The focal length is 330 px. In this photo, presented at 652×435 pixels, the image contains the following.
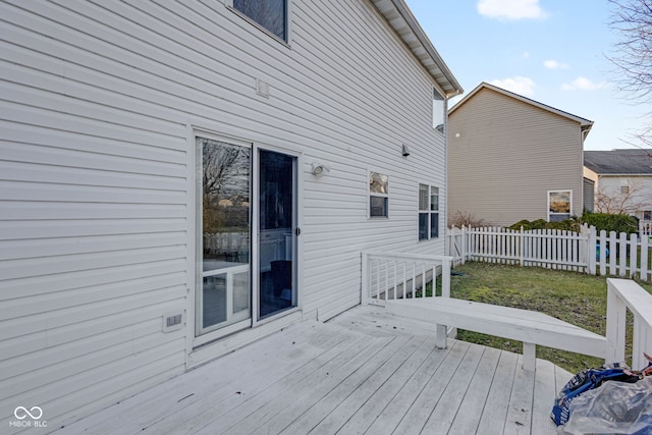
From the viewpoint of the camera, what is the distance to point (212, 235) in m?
2.91

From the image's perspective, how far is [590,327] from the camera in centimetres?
465

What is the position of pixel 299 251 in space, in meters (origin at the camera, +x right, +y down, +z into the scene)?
(-0.33, 0.41, 3.93)

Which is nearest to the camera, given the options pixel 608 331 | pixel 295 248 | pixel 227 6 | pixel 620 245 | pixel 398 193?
pixel 608 331

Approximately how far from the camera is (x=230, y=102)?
3.05 meters

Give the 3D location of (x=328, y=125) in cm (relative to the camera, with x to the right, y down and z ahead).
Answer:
(4, -128, 454)

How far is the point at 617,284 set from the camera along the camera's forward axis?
7.85 ft

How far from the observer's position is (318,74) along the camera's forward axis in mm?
4324

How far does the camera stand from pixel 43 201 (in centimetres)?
192

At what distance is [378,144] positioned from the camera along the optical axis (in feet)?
19.4

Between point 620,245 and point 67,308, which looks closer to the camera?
point 67,308

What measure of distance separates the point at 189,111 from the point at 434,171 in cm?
732

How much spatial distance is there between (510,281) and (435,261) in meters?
4.60

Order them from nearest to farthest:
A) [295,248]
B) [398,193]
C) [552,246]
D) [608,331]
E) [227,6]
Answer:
[608,331] < [227,6] < [295,248] < [398,193] < [552,246]

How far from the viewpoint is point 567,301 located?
6125mm

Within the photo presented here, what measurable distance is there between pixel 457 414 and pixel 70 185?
290cm

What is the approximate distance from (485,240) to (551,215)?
4.93 metres

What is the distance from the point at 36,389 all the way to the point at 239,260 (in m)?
1.64

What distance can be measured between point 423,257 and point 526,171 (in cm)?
1215

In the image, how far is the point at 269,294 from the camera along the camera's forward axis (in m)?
3.56

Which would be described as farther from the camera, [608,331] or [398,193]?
[398,193]

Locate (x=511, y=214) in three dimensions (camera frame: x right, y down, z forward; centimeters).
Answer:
(815, -13, 1427)

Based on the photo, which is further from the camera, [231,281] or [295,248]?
[295,248]
